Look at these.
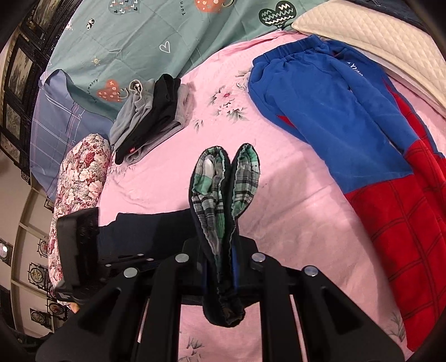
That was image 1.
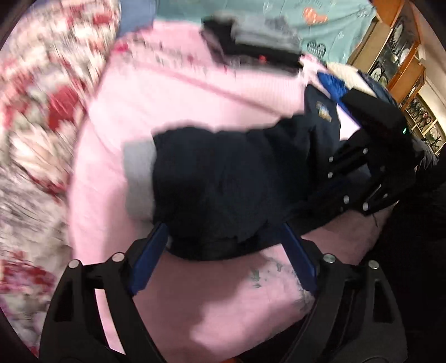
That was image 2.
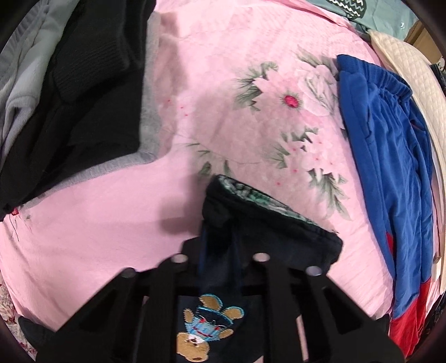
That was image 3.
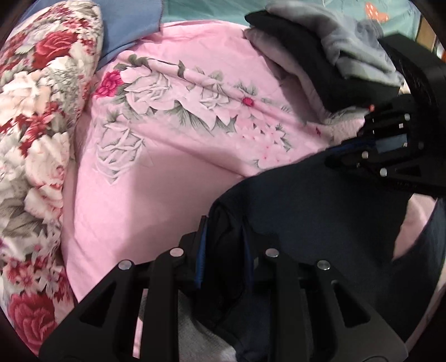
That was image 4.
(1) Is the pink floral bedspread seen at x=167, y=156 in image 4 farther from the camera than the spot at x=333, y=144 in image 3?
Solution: Yes
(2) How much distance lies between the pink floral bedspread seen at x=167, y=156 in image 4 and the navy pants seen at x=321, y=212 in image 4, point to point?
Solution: 0.155 metres
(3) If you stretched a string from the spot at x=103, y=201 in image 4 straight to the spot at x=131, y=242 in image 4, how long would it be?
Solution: 0.048 metres
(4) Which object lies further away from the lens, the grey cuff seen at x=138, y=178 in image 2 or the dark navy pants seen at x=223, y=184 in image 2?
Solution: The dark navy pants
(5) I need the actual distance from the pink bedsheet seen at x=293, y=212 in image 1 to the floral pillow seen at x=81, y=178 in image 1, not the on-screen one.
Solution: 0.845 metres
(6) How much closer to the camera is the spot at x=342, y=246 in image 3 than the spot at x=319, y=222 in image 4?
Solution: 0.033 metres
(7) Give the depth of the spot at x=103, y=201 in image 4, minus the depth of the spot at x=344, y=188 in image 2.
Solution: -0.026 metres
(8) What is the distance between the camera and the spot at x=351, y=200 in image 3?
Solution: 0.117 metres
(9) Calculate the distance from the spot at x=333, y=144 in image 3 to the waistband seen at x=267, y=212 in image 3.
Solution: 0.091 metres
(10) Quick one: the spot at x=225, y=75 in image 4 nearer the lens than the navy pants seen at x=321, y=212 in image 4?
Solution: No
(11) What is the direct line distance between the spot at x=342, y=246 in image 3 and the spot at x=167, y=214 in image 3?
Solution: 0.137 metres
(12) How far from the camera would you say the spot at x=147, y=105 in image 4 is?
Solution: 0.174 metres
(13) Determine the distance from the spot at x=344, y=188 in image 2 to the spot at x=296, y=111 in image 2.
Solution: 0.265 metres
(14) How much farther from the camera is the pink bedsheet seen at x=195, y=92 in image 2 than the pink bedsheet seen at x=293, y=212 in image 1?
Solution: 0.104 metres
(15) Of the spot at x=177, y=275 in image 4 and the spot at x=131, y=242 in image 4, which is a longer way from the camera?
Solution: The spot at x=131, y=242 in image 4
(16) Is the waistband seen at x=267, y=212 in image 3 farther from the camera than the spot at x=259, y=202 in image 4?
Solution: No
